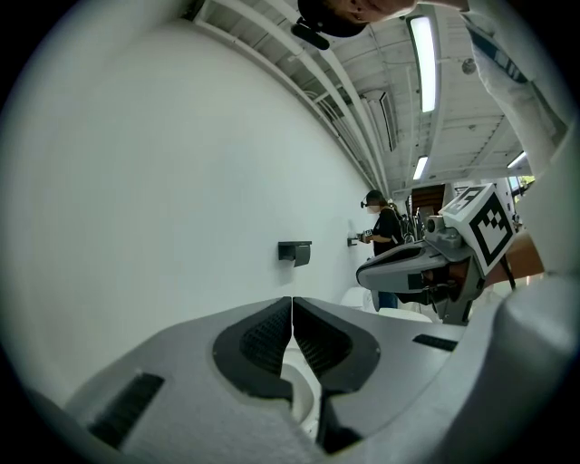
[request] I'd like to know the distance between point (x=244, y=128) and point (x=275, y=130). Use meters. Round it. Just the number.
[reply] 0.27
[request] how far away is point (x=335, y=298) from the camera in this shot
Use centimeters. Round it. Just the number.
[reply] 120
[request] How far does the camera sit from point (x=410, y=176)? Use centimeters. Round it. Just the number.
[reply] 303
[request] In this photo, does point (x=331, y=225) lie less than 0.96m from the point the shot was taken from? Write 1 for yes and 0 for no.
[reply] 0
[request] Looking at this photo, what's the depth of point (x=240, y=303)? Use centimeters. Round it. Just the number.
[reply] 53
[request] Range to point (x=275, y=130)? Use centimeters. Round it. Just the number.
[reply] 79
